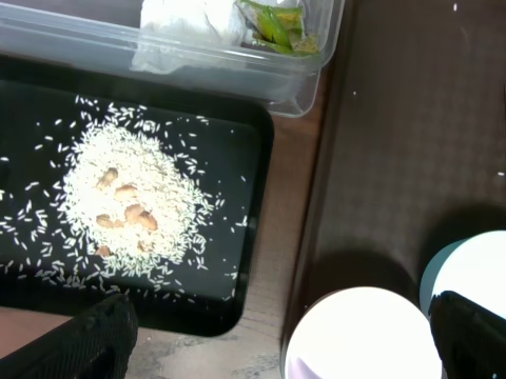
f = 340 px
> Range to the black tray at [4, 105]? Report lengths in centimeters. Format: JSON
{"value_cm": 30.0}
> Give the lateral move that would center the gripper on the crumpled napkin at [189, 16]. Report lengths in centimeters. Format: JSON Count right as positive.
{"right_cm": -8.0}
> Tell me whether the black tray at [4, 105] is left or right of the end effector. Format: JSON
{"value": "left"}
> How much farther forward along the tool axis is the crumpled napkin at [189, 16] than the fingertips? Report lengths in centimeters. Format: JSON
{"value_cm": 26.6}
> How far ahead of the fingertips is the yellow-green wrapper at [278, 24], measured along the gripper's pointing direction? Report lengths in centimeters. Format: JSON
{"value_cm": 16.2}
